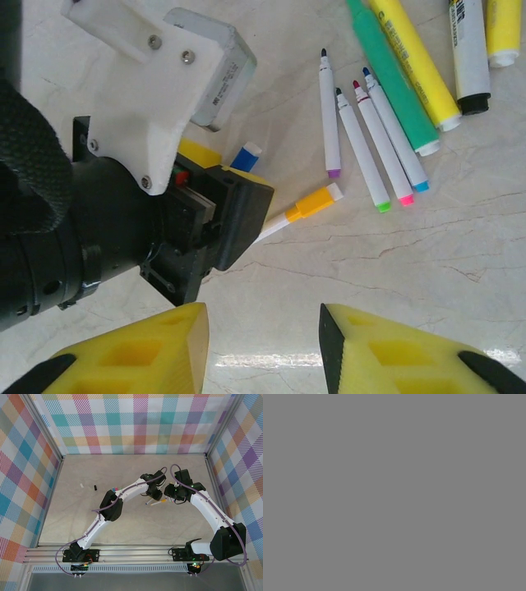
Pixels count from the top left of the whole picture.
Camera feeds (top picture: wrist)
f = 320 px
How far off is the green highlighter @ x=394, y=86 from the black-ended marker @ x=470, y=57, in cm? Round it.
Close to 4 centimetres.

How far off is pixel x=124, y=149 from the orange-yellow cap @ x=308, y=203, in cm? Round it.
Close to 12 centimetres.

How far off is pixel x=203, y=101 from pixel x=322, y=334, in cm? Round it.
Close to 10 centimetres.

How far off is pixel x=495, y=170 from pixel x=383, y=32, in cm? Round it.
Close to 11 centimetres.

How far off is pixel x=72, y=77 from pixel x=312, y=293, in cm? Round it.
Close to 29 centimetres.

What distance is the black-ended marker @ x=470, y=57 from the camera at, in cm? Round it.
Close to 18 centimetres.

